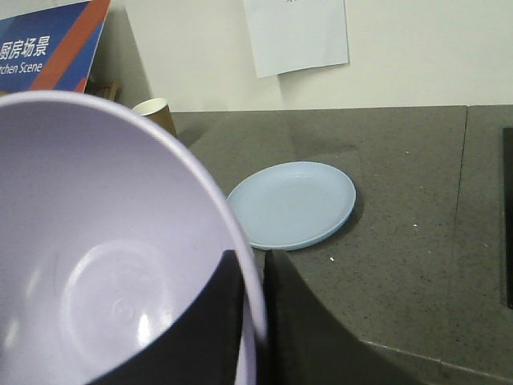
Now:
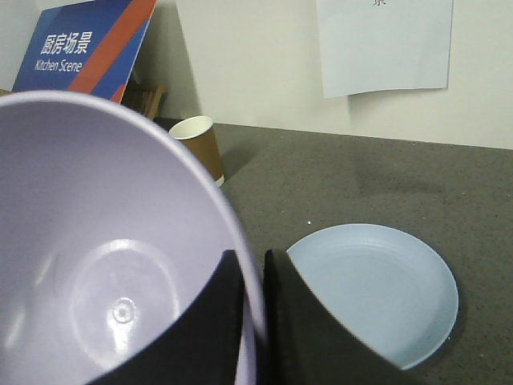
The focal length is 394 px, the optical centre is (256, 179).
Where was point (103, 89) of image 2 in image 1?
[64, 85]
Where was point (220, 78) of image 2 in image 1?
[169, 71]
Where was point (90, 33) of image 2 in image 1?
[47, 37]
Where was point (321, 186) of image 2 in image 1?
[261, 147]
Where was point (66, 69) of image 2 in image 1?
[27, 70]
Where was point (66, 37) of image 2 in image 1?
[23, 43]
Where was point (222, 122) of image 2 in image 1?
[174, 111]
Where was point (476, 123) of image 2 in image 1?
[372, 89]
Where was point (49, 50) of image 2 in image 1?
[6, 56]
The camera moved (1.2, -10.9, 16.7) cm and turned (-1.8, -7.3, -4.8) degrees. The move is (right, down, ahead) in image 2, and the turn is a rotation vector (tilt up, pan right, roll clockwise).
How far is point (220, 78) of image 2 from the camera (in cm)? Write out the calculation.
Match in image 1: (169, 71)
Lens distortion: small
Corrected for the turn = (169, 71) rotated by (1.8, 7.3, 4.8) degrees = (230, 55)
Parallax in y = 55 − 78 = -23 px
Pixels from centre = 55 − 179 = -124 px
Depth = (focal length × move down − pixels from centre × move ahead) / parallax = (394 × (-10.9) − (-124) × 16.7) / (-23) = (-4294.6 − (-2070.8)) / (-23) = -2223.8 / (-23) = 96.7 cm
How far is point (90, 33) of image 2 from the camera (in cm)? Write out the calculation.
Match in image 1: (47, 37)
Lens distortion: small
Corrected for the turn = (47, 37) rotated by (1.8, 7.3, 4.8) degrees = (118, 17)
Parallax in x = 118 − 90 = 28 px
Pixels from centre = 118 − 256 = -138 px
Depth = (focal length × move right − pixels from centre × move ahead) / parallax = (394 × 1.2 − (-138) × 16.7) / 28 = (472.8 − (-2304.6)) / 28 = 2777.4 / 28 = 99.2 cm
